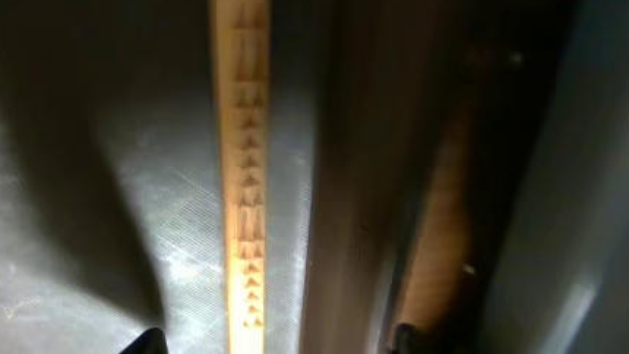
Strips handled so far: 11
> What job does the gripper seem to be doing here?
Unclear, perhaps approaching a narrow strip
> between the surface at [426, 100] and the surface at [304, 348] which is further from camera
The surface at [304, 348].
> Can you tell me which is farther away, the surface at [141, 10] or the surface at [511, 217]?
The surface at [511, 217].
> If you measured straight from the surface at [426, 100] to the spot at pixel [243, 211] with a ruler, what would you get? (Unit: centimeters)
3.7 centimetres.
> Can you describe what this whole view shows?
This is a close-up of a scuffed grey surface with a narrow yellowish-tan strip running down it, marked with a row of small pointed shapes. To the right are blurry dark brown and grey areas. Dark tips poke in at the bottom edge, and a shadow falls across the left side.
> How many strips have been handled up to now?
11 strips
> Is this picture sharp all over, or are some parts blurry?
Some parts are blurry, especially the right side, while the middle left is somewhat clearer.
